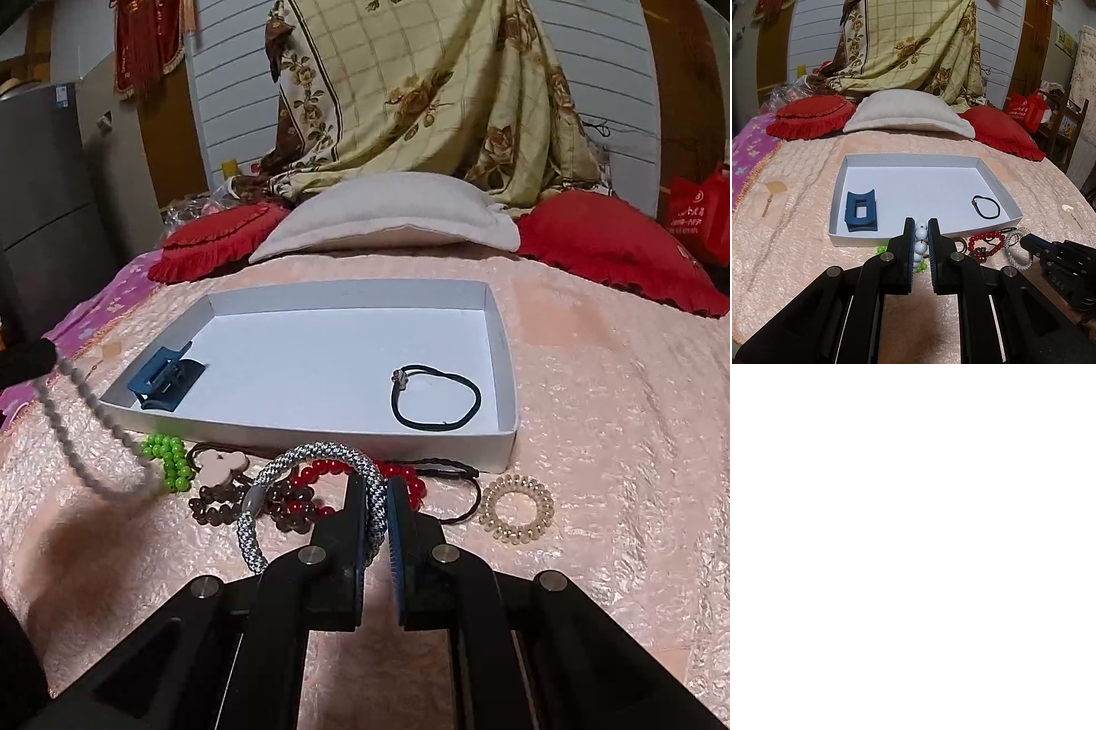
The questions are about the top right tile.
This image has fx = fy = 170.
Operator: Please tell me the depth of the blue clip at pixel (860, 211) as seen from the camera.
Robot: Approx. 0.284 m
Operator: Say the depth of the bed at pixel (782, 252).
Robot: Approx. 0.187 m
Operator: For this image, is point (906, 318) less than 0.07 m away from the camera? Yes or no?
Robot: No
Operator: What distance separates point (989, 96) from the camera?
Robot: Approx. 1.203 m
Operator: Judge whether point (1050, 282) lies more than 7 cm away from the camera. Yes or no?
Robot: Yes
